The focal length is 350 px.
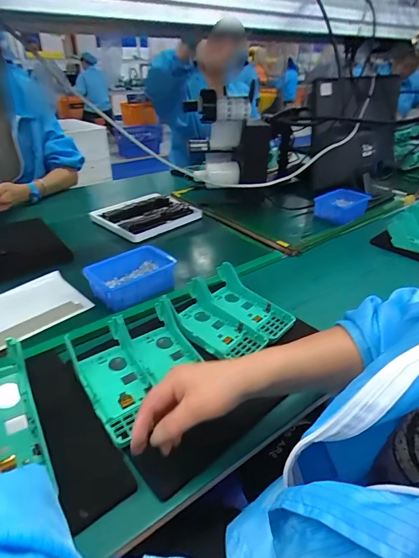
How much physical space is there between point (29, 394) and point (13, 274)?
0.378m

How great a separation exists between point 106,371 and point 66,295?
0.228 metres

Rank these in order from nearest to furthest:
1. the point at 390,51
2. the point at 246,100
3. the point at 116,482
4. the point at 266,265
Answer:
the point at 116,482 < the point at 266,265 < the point at 246,100 < the point at 390,51

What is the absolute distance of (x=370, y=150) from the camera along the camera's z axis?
1.017m

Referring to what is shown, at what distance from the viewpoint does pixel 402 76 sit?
104.2 cm

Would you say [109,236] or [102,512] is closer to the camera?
[102,512]

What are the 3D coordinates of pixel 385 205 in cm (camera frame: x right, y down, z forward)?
(53.0, -22.3, 104.3)

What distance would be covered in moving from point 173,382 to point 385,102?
3.525ft

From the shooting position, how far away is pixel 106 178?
2400 mm

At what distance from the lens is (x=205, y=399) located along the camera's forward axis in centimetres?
33.1

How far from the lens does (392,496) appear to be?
0.529ft

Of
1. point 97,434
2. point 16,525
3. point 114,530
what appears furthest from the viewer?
point 97,434

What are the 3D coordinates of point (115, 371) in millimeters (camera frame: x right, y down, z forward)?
(-132, 130, 486)

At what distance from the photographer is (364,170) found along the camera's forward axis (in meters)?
1.039

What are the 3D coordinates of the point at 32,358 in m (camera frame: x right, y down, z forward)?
(-0.257, 0.115, 0.502)

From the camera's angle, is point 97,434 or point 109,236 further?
point 109,236

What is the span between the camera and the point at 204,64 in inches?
46.87

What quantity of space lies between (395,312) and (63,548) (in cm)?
36.1

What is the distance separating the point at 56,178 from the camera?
1.147 m

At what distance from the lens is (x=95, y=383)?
0.462m

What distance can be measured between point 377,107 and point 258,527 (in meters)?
1.080

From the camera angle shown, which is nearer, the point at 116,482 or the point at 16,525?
the point at 16,525

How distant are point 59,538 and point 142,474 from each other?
0.242 meters
